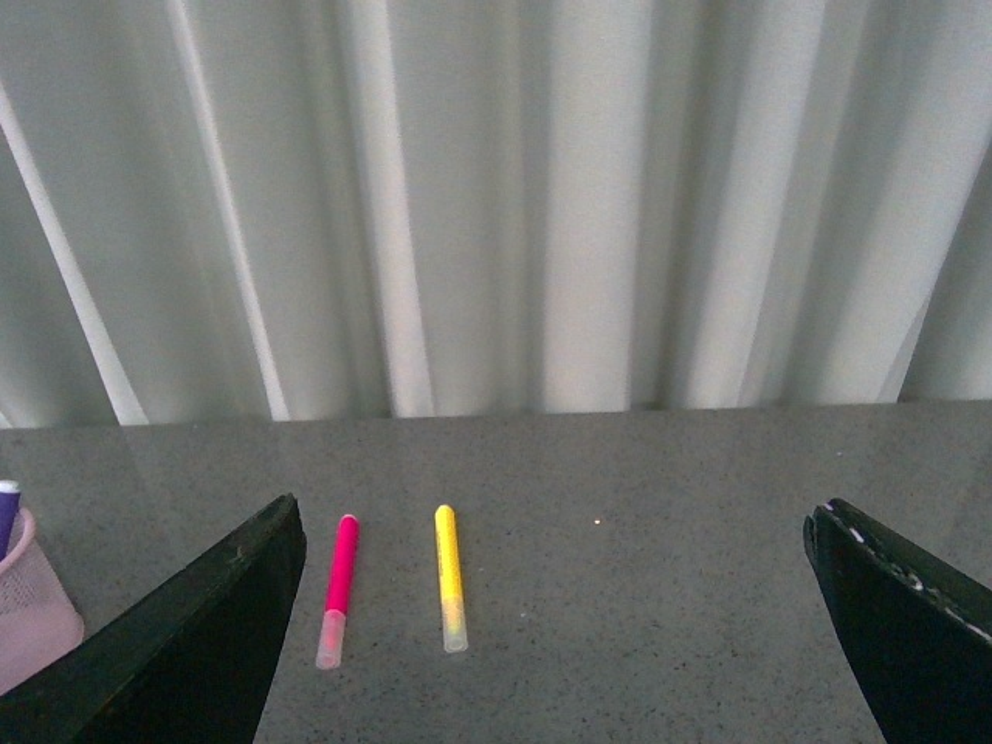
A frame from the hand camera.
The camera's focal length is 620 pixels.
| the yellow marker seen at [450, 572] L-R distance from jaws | left 4.3 cm |
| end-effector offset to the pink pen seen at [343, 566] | left 12.4 cm, then down 28.5 cm, then forward 25.5 cm |
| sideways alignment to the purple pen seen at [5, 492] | left 30.2 cm |
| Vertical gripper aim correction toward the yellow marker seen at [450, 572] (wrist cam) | down |
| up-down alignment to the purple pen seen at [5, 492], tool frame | down 17.1 cm |
